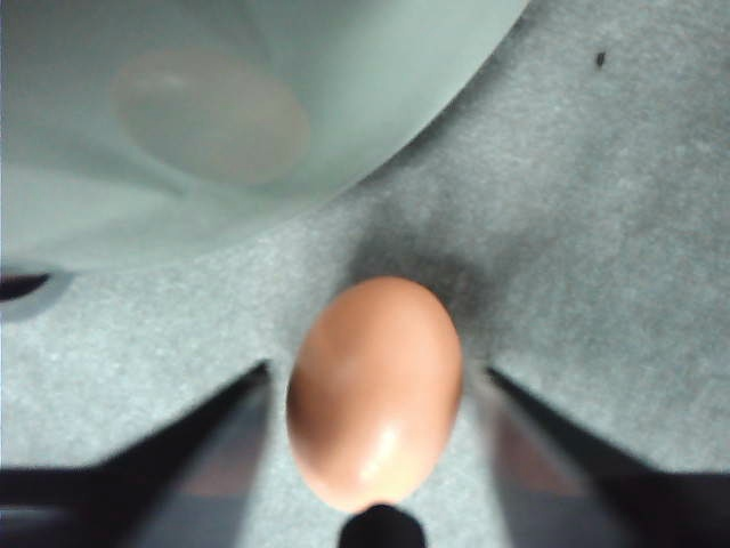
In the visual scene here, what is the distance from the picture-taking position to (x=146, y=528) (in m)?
0.07

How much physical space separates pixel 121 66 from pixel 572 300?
0.393 ft

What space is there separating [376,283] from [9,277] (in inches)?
2.95

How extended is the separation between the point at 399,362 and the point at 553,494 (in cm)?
4.0

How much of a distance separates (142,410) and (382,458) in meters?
0.09

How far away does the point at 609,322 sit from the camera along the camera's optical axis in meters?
0.14

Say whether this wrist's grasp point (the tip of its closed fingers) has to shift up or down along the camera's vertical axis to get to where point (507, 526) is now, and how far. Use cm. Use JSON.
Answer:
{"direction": "down", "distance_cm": 2.7}

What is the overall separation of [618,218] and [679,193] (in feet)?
0.05

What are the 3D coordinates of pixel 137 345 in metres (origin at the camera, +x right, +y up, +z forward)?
(-0.074, -0.023, 0.162)

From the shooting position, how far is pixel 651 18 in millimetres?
134

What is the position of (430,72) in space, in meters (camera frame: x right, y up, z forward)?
(0.010, 0.037, 0.096)

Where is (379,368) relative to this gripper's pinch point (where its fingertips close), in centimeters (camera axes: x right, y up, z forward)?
(0.1, 0.5, -2.1)

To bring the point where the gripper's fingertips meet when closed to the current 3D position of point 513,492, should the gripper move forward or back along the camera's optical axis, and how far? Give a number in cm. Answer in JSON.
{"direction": "back", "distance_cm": 3.0}

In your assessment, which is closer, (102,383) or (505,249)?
(505,249)

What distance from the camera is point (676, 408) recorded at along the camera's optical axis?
5.54 inches

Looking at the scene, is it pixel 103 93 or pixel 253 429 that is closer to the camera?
pixel 103 93

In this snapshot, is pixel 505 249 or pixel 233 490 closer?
pixel 233 490

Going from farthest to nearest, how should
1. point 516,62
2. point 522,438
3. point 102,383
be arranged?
point 102,383
point 516,62
point 522,438

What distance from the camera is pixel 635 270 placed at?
14.0cm

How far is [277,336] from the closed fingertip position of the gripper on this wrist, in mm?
37

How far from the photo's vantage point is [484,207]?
0.14 m

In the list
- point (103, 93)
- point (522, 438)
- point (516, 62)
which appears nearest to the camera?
point (103, 93)

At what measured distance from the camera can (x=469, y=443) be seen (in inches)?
5.90

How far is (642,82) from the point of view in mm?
136

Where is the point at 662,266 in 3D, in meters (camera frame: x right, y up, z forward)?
(0.077, 0.002, 0.139)

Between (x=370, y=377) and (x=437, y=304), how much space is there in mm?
26

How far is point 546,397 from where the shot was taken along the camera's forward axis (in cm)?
14.6
